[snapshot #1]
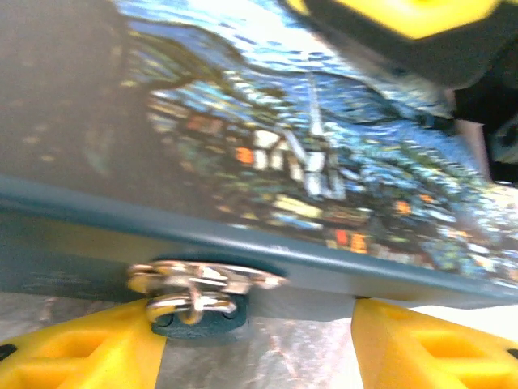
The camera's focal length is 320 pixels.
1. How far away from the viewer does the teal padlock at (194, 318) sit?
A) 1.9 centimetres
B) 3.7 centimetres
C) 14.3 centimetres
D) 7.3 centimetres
D) 7.3 centimetres
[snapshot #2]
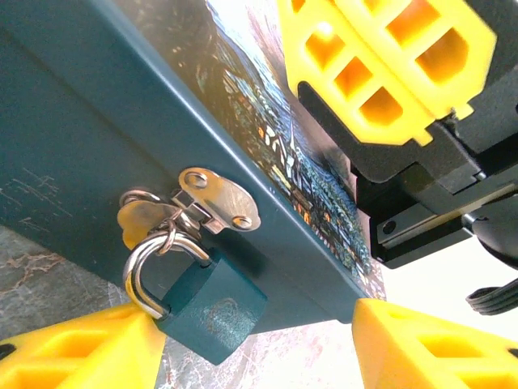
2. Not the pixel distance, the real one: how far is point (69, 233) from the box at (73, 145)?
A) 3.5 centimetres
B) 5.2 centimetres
A) 3.5 centimetres
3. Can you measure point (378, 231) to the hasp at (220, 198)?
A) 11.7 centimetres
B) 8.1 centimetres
B) 8.1 centimetres
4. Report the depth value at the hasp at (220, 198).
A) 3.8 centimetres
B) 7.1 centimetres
B) 7.1 centimetres
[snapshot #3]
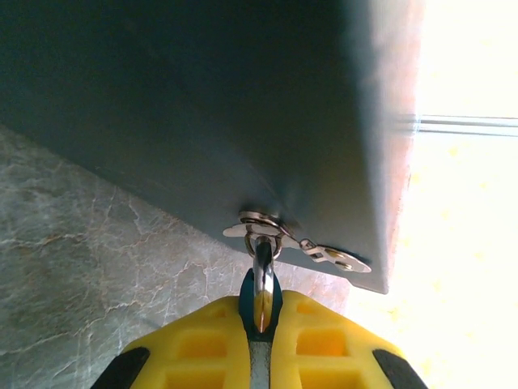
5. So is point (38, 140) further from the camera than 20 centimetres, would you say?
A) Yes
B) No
B) No
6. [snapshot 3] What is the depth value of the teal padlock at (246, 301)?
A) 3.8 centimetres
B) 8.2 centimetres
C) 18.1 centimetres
B) 8.2 centimetres
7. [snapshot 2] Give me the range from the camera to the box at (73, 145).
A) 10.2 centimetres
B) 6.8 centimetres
B) 6.8 centimetres
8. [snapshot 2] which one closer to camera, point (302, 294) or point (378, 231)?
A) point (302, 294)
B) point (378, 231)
A) point (302, 294)
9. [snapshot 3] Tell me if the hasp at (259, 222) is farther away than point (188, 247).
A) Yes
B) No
B) No
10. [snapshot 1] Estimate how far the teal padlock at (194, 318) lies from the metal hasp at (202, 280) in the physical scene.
1.4 centimetres
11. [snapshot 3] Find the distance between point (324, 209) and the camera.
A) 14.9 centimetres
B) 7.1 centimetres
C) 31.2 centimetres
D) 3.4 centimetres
B) 7.1 centimetres
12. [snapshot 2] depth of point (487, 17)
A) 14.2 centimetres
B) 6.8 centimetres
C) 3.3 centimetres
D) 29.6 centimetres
B) 6.8 centimetres
